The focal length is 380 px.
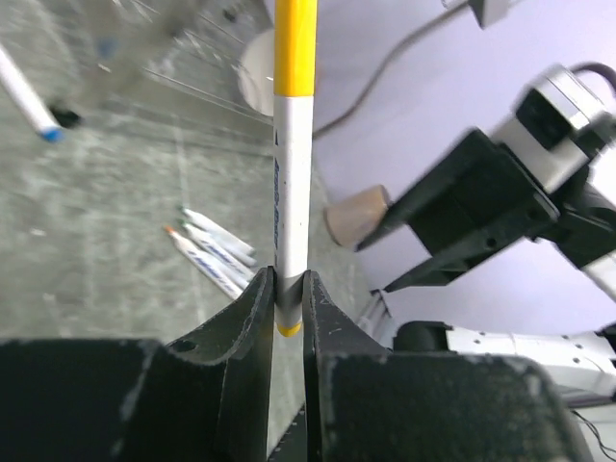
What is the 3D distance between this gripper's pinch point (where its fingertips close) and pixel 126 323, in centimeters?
19.0

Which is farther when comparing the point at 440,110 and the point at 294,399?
the point at 440,110

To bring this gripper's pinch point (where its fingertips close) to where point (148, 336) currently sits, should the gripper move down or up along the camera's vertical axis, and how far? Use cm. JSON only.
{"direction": "down", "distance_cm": 6.3}

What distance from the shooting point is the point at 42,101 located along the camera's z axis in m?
0.284

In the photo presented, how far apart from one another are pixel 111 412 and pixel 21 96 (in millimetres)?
316

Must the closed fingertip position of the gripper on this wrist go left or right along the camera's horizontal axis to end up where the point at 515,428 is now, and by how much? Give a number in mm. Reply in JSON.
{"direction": "right", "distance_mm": 23}

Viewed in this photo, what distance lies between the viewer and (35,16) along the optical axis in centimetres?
30.5

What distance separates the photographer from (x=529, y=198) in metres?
0.254

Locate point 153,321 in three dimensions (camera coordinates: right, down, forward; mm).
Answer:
(-123, 71, 301)

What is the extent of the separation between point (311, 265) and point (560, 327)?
1.665ft

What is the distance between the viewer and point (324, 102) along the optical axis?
2.626 feet

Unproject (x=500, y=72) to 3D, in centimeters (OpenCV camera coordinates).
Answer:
(34.8, -28.8, 66.8)

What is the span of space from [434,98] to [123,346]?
2.555 ft

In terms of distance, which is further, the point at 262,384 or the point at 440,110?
the point at 440,110

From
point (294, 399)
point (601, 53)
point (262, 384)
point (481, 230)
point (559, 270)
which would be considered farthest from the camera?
point (559, 270)

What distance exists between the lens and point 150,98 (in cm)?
31.1

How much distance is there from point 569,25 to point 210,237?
2.226ft

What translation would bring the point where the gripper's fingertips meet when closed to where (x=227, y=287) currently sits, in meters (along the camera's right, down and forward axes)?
(-0.075, 0.037, 0.236)

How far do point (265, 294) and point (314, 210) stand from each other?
56.9cm

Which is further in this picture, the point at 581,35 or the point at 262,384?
the point at 581,35

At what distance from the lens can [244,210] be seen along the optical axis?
47.8 centimetres

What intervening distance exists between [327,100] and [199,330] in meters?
0.777

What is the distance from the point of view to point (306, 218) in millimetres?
132

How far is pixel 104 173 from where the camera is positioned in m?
0.310

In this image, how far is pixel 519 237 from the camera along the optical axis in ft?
0.853

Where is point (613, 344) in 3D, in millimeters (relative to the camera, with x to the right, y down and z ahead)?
(379, 137, 460)

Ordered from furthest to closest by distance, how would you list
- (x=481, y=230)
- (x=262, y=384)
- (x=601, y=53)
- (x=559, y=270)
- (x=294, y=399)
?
(x=559, y=270) → (x=601, y=53) → (x=294, y=399) → (x=481, y=230) → (x=262, y=384)
